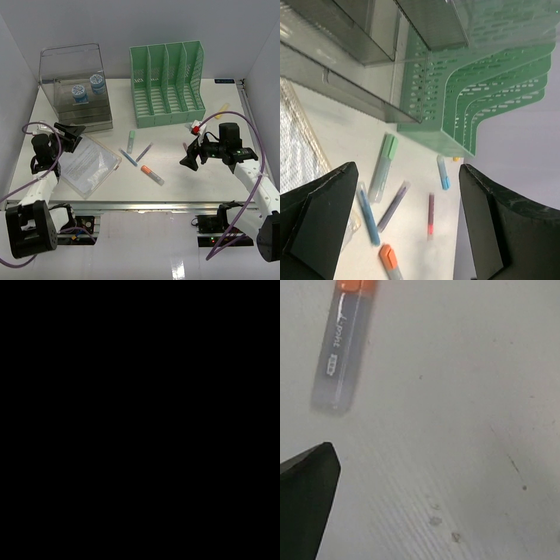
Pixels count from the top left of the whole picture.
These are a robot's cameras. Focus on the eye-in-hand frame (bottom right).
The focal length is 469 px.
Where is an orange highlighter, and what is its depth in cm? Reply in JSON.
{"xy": [348, 316], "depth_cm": 28.3}
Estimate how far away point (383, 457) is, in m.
0.279
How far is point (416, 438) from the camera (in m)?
0.278
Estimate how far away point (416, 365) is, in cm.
28.4
